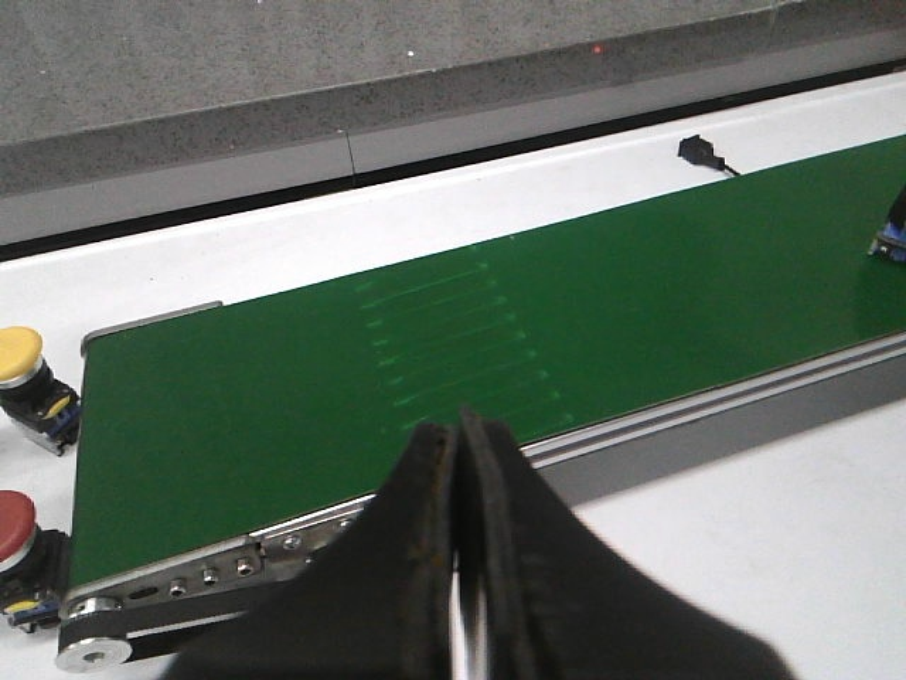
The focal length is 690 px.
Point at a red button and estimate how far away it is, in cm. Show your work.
Position in the image: (17, 509)
Edge pixels: (17, 492), (17, 551)
Size in pixels = 551 - 492 = 59 px
True size ≈ 2.7 cm
Depth = focal length · true size / size in pixels = 690 · 2.7 / 59 = 31.6 cm
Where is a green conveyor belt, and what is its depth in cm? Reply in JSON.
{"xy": [237, 418], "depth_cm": 34.7}
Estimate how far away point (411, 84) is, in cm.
54.0
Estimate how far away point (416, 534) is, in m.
0.080
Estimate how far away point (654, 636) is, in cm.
6.1
